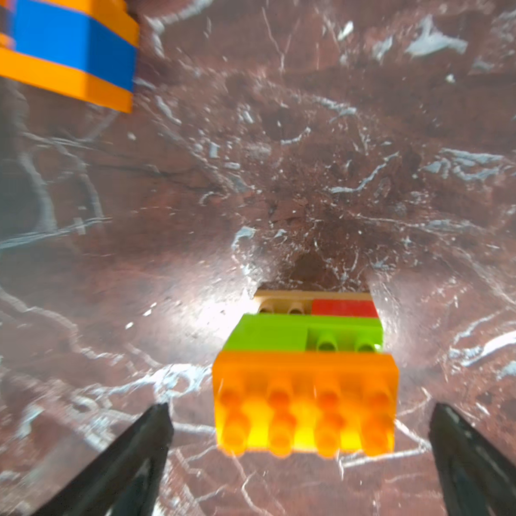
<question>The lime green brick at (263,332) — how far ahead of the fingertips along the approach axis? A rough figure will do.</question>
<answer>around 0.03 m</answer>
